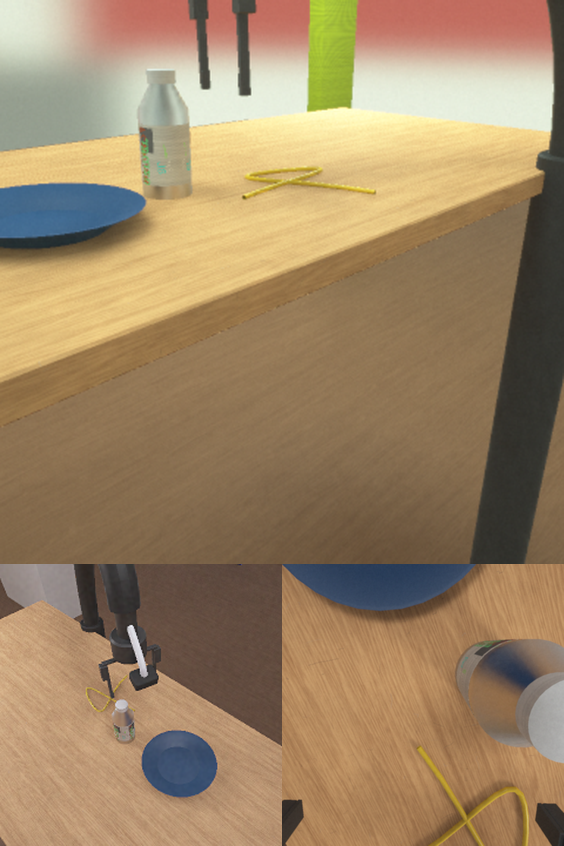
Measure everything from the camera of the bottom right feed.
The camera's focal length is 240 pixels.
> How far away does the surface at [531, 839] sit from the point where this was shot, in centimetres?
24.8 cm
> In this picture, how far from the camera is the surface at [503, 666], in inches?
4.2 in
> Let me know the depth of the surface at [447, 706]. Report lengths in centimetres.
21.7 cm
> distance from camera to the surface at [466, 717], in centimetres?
21.9 cm
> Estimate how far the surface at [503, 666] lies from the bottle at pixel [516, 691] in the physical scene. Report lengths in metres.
0.016 m
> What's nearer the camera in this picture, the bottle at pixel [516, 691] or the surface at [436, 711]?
the bottle at pixel [516, 691]
